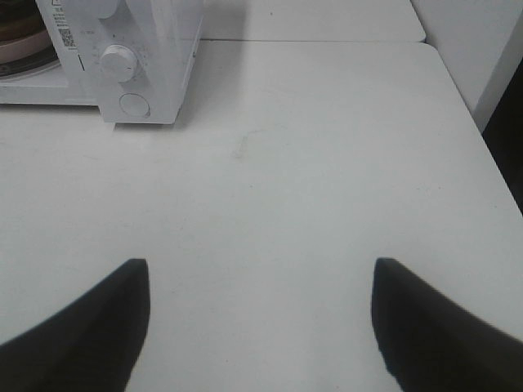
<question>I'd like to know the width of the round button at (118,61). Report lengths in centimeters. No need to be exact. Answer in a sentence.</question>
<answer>The breadth of the round button at (118,61) is about 4 centimeters.</answer>
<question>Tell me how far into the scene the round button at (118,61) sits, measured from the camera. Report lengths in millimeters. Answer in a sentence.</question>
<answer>In camera coordinates, the round button at (118,61) has a depth of 445 millimeters.</answer>
